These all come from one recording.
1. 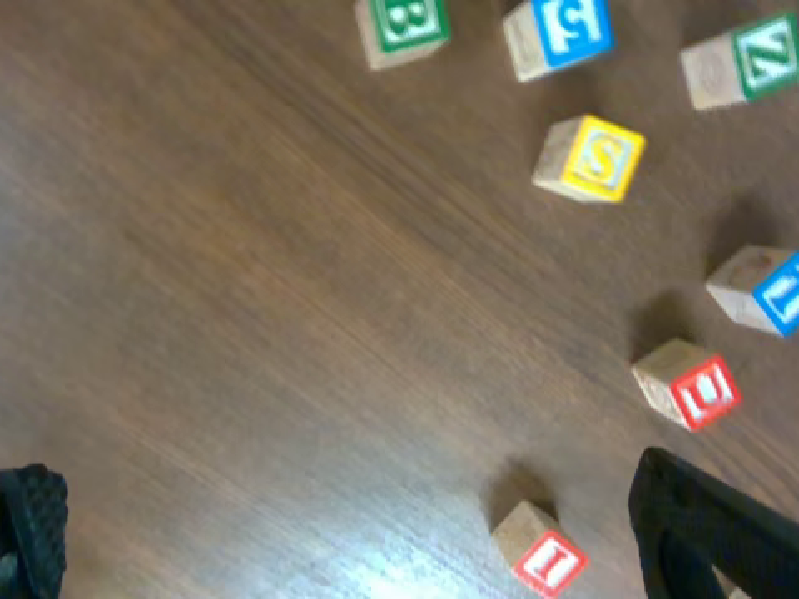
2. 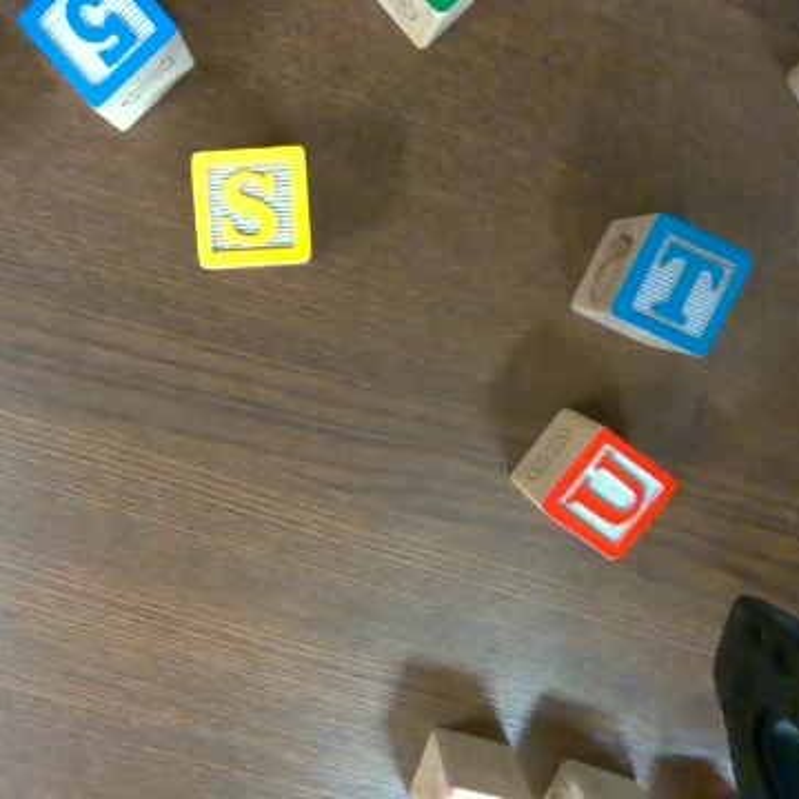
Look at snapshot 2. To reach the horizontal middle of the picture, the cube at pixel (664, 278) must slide left.
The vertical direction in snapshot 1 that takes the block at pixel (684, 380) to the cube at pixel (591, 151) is up.
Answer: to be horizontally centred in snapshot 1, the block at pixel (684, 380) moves left.
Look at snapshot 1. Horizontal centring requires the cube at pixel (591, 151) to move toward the left.
